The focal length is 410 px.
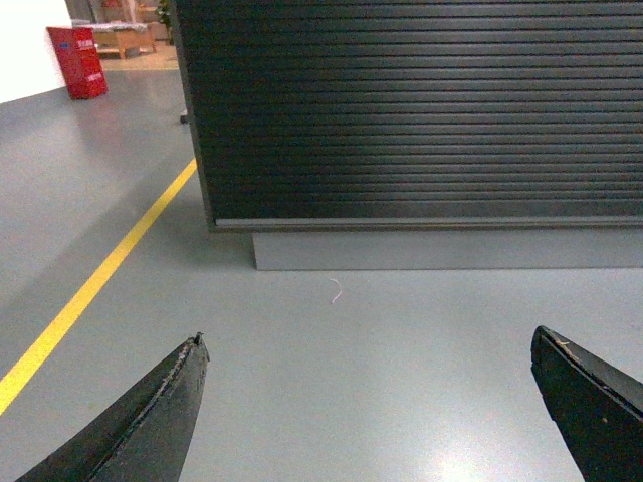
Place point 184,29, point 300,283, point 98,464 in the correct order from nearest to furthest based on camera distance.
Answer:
point 98,464, point 184,29, point 300,283

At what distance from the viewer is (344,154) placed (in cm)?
90.2

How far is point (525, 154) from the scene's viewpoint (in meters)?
0.909

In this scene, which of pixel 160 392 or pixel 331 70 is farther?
pixel 331 70

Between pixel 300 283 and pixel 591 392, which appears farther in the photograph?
pixel 300 283

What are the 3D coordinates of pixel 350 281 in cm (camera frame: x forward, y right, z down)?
(110.0, 5.1, 8.8)

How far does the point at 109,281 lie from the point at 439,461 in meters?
0.961

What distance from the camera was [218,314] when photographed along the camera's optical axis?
1001 millimetres

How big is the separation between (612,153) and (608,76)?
0.565 feet

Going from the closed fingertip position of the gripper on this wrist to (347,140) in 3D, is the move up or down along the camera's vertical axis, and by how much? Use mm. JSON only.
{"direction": "up", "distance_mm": 263}

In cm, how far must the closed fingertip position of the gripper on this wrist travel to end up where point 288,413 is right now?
72.4

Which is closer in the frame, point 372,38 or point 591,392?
point 591,392

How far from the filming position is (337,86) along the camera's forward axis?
836 mm

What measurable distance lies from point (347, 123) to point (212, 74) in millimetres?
295

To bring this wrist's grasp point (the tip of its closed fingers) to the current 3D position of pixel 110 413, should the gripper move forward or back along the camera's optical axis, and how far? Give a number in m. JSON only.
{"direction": "back", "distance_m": 0.024}

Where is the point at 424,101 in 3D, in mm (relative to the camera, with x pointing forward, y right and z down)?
(851, 196, -312)

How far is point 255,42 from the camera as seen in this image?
2.613ft

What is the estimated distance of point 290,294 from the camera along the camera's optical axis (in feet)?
3.478

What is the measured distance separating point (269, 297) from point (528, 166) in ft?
2.302

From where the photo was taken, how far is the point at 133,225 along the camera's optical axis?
1391 mm

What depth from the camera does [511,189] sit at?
949 mm

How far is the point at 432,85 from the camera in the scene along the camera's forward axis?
83.5 cm

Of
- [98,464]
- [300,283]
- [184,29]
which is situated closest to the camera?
[98,464]

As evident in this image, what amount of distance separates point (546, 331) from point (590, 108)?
38.16 inches

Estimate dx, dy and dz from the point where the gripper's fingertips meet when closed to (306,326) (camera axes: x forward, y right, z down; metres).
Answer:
(0.857, -0.067, 0.161)

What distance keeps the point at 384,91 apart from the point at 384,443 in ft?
2.248

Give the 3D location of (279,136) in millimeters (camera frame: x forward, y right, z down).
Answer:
(885, -113, -249)
